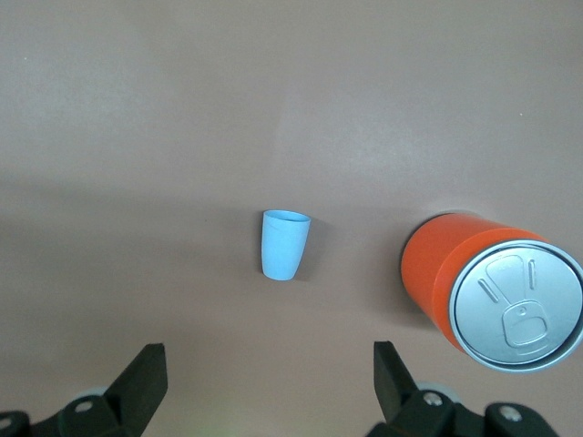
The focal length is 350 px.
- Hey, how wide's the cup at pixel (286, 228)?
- roughly 6.9 cm
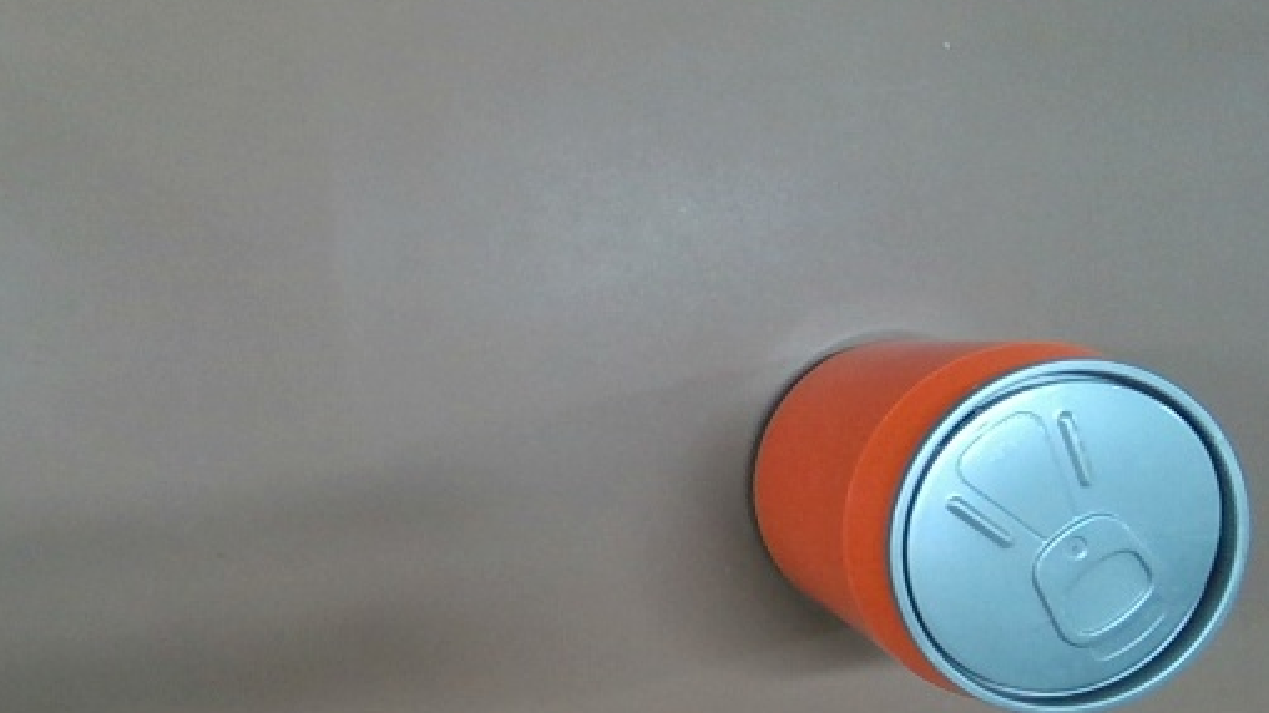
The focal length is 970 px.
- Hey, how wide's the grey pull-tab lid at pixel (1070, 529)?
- roughly 16.1 cm
